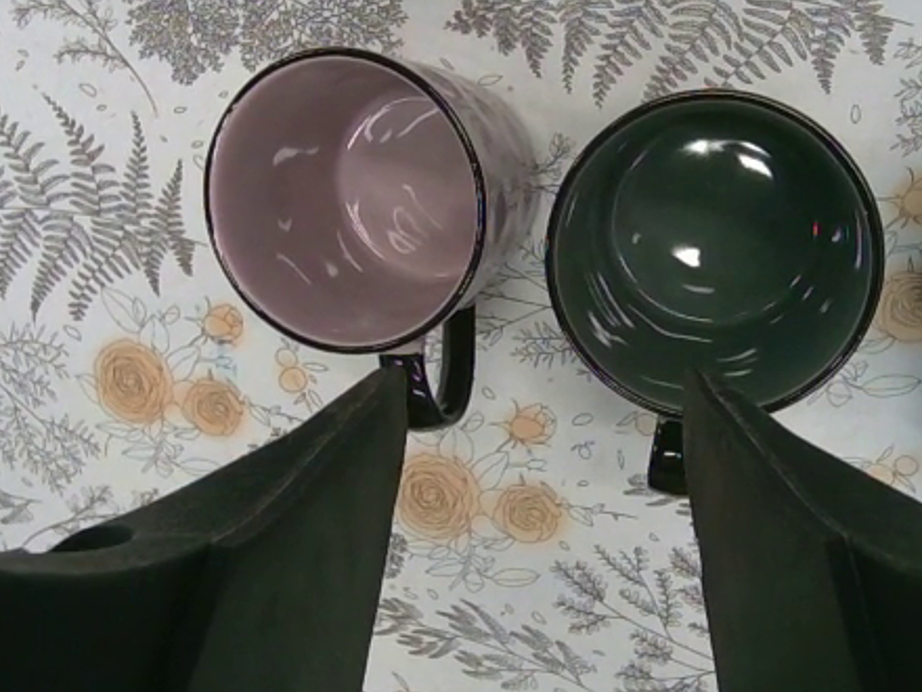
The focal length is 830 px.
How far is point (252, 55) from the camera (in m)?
0.327
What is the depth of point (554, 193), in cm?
31.5
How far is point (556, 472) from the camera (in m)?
0.337
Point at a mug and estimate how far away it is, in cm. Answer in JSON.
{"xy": [369, 196], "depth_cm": 32.2}
